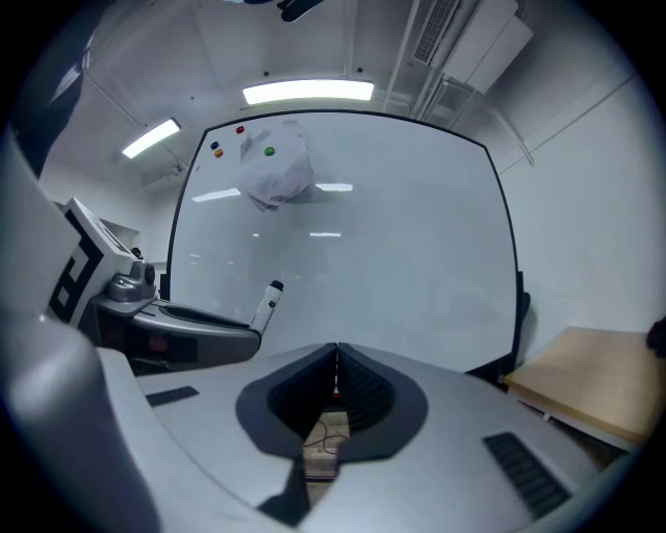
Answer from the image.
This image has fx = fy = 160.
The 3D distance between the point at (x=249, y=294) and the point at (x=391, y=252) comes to 372 mm.
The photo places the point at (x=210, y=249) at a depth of 367 mm.
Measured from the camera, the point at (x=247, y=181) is 384 mm away.
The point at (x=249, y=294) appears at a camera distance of 360 mm.
